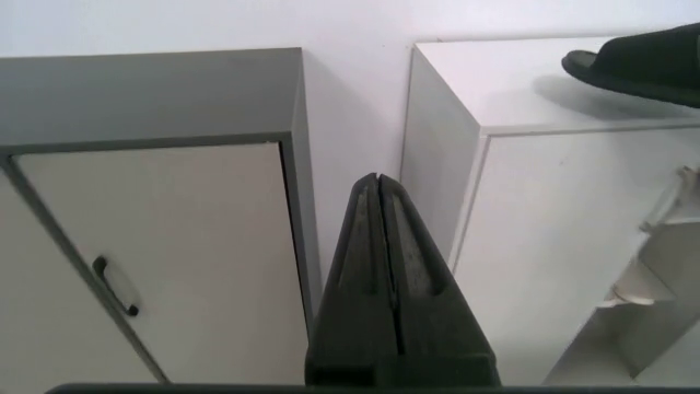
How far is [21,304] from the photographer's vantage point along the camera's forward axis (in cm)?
43.4

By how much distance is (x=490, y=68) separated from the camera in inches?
17.50

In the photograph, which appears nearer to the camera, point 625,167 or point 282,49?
point 625,167

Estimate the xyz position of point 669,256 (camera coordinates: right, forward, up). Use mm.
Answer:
(603, 660, -102)

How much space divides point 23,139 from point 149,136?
116mm

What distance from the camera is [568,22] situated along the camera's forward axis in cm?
53.9

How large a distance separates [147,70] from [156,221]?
0.215m

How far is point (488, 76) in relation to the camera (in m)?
0.423

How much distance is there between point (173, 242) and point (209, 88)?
179mm

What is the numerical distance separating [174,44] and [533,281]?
0.607m

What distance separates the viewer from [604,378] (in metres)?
0.749

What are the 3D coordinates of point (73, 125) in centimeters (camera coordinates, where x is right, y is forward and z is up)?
(-26.7, 34.1, 7.5)

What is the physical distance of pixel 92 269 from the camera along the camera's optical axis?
41.1 centimetres

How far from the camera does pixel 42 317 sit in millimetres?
452

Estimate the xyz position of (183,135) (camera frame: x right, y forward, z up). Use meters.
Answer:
(-0.151, 0.322, 0.061)

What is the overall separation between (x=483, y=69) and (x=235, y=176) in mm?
327

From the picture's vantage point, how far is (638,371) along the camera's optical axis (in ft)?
2.392

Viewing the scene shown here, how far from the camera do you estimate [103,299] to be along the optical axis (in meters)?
0.439

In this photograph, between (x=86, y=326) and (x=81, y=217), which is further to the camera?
(x=86, y=326)

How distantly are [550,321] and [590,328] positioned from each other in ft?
1.269

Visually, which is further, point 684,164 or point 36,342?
point 36,342
